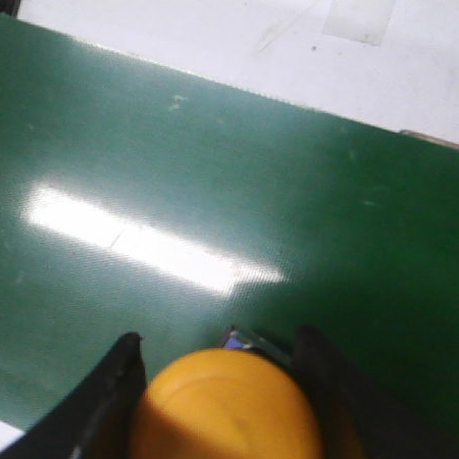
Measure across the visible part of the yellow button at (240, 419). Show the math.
Physical size ≈ 3.3 cm
Edges: (134, 419), (314, 419)
Size in pixels = 314 - 134 = 180 px
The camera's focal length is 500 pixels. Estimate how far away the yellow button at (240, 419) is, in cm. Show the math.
Distance = focal length * physical size / size in pixels = 500 * 3.3 / 180 = 9.2 cm
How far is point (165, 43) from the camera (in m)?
0.272
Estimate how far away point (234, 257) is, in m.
0.183
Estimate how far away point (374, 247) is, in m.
0.177
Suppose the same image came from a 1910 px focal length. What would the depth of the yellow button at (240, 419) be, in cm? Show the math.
Distance = focal length * physical size / size in pixels = 1910 * 3.3 / 180 = 35.0 cm
